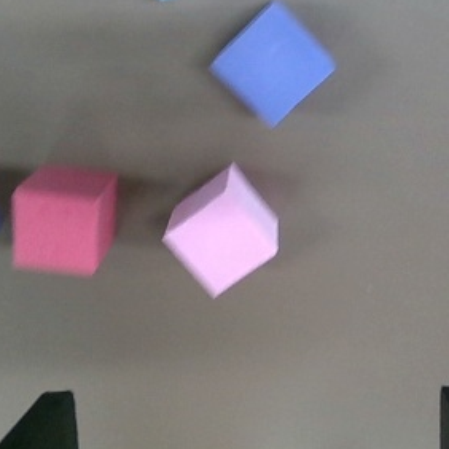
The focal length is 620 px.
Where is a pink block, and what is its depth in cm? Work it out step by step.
Location: (223, 228)
Edge pixels: (184, 262), (263, 201)
Apparent size = sqrt((263 - 184)^2 + (262 - 201)^2) = 100 px
Physical size: about 7.9 cm
Distance from the camera = focal length * physical size / apparent size = 620 * 7.9 / 100 = 49.0 cm
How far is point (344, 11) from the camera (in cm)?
46.3
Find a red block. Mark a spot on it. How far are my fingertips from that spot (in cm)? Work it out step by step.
Where the fingertips would meet: pixel (259, 398), depth: about 16.4 cm
Red block: pixel (64, 204), depth: about 44.2 cm
Forward = object depth - fingertip depth = 44.2 - 16.4 = 27.8 cm
Right of the fingertips: about -15.8 cm
Down from the fingertips: about -3.8 cm
Total distance = sqrt(forward^2 + right^2 + down^2) = sqrt(27.8^2 + (-15.8)^2 + (-3.8)^2) = 32.2 cm
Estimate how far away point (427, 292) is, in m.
0.540
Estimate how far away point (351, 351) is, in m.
0.556
